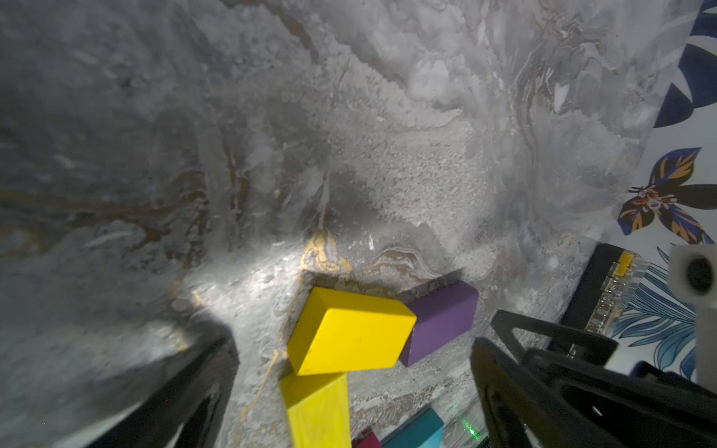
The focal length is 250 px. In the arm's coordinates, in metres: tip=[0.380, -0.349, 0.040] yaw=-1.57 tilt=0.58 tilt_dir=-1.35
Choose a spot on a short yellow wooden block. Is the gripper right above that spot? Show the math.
Short yellow wooden block: at (350, 333)
Where the gripper would land: (336, 331)
Error right in the picture ≈ 0.006 m
Error up in the picture ≈ -0.004 m
Picture right, in the arm's axes = (cos(yaw), sin(yaw)) = (cos(-1.57), sin(-1.57)) = (0.001, -1.000)
Picture up, in the arm's axes = (-sin(yaw), cos(yaw)) = (1.000, 0.001)
Move = error right × picture right + error up × picture up = 0.006 × (0.001, -1.000) + (-0.004) × (1.000, 0.001) = (-0.004, -0.006) m
New position = tip + move = (0.380, -0.349) + (-0.004, -0.006) = (0.376, -0.355) m
Distance to move = √((-0.004)² + (-0.006)²) = 0.007 m
Lined up (within 0.02 m)? 0.007 < 0.02, so yes
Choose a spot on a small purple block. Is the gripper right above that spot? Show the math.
Small purple block: at (442, 322)
Where the gripper would land: (336, 331)
Error right in the picture ≈ 0.071 m
Error up in the picture ≈ -0.030 m, ignoring height (the point only appears above the landing spot because of the viewpoint)
Picture right, in the arm's axes = (cos(yaw), sin(yaw)) = (cos(-1.57), sin(-1.57)) = (0.001, -1.000)
Picture up, in the arm's axes = (-sin(yaw), cos(yaw)) = (1.000, 0.001)
Move = error right × picture right + error up × picture up = 0.071 × (0.001, -1.000) + (-0.030) × (1.000, 0.001) = (-0.030, -0.071) m
New position = tip + move = (0.380, -0.349) + (-0.030, -0.071) = (0.350, -0.420) m
Distance to move = √((-0.030)² + (-0.071)²) = 0.077 m
Lined up (within 0.02 m)? 0.077 ≥ 0.02, so no
